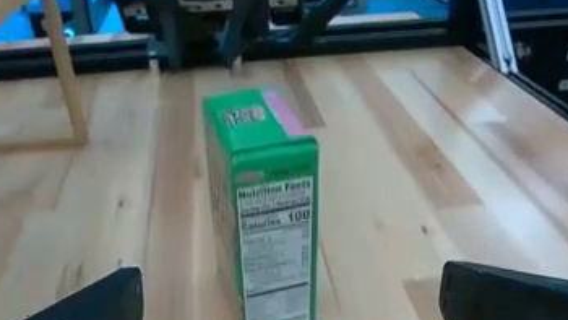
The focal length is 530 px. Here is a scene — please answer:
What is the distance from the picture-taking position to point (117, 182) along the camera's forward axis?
48.0 cm

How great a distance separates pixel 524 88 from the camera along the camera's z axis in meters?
0.663

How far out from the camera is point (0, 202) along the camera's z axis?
45.2 centimetres

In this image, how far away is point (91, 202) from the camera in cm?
45.2

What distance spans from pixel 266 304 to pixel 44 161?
337mm

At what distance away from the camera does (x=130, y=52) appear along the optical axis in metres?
0.734

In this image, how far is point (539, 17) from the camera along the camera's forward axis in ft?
2.552

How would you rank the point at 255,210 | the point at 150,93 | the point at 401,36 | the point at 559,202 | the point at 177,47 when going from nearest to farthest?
the point at 255,210
the point at 559,202
the point at 177,47
the point at 150,93
the point at 401,36

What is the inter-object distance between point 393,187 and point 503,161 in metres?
0.114

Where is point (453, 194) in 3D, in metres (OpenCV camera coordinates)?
(0.142, 0.030, 0.455)

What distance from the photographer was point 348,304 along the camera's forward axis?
0.340 metres

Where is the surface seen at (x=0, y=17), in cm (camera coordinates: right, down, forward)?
(-18.3, -9.2, 33.0)

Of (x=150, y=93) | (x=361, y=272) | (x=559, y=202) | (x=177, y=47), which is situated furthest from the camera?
(x=150, y=93)

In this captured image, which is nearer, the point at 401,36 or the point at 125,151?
the point at 125,151

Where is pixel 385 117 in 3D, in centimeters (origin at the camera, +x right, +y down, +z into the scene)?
(11.0, -4.5, 59.4)

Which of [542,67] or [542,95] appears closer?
[542,95]

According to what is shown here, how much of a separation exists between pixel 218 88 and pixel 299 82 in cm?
10.5

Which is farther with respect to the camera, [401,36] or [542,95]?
[401,36]

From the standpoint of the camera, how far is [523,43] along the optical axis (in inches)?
29.82

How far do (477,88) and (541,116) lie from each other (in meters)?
0.091

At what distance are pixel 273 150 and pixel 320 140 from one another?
30.4 centimetres

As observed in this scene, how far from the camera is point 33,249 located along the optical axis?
15.46 inches
